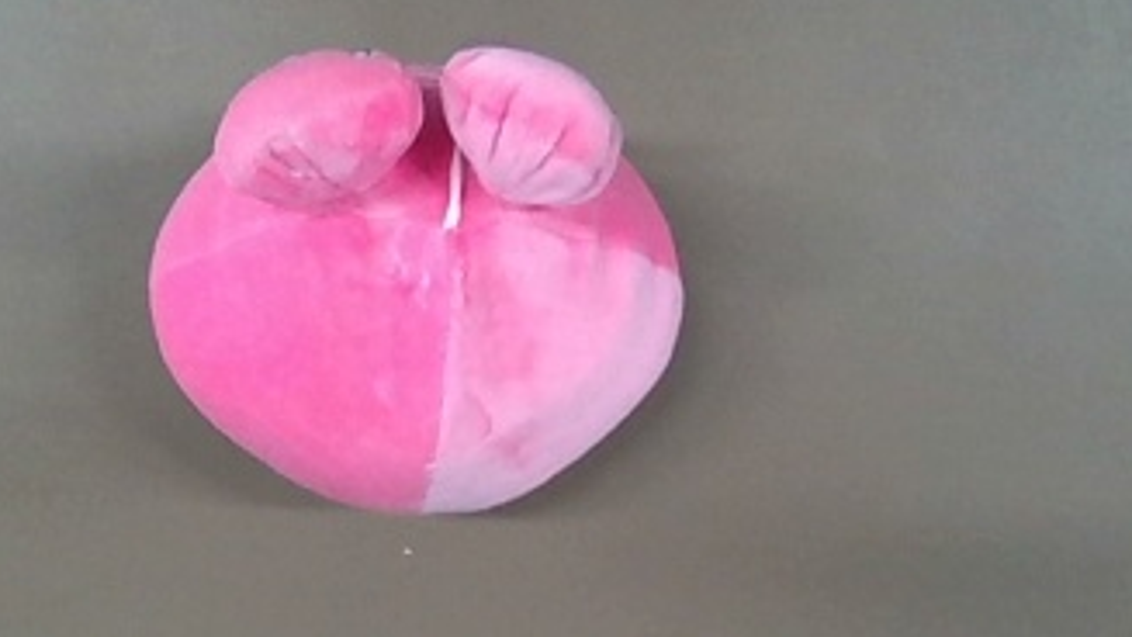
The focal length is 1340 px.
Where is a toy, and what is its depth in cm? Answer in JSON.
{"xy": [420, 316], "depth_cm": 40.7}
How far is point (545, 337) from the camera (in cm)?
42.4
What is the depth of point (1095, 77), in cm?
54.3
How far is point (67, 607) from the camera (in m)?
0.565
